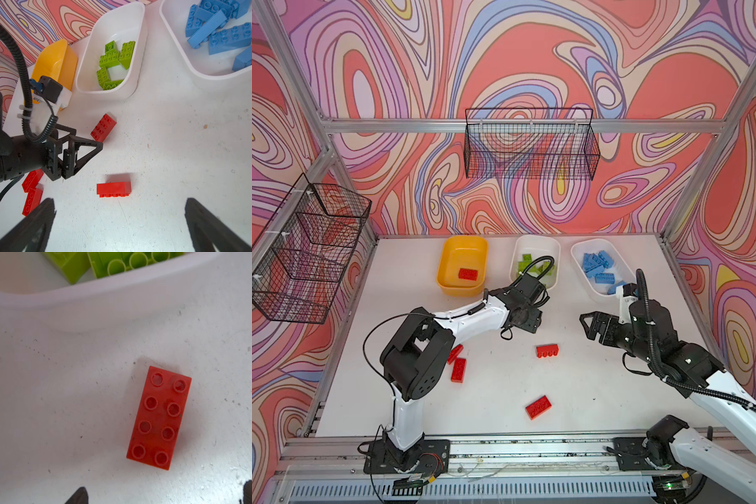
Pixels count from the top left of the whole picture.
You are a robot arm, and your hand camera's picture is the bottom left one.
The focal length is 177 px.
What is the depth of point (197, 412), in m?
0.14
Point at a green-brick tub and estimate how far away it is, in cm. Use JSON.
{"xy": [60, 304], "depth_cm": 8.1}
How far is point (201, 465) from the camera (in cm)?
14.3
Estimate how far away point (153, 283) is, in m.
0.09
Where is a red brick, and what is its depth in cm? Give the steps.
Pixel: (158, 418)
Edge pixels: (137, 412), (181, 423)
Size in pixels = √((181 - 137)² + (423 - 412)²) = 45 px
Physical size ≈ 3.2 cm
Distance from the camera = focal length × physical size / size in pixels = 177 × 3.2 / 45 = 12.6 cm
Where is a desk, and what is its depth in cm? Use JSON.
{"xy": [6, 408], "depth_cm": 14.4}
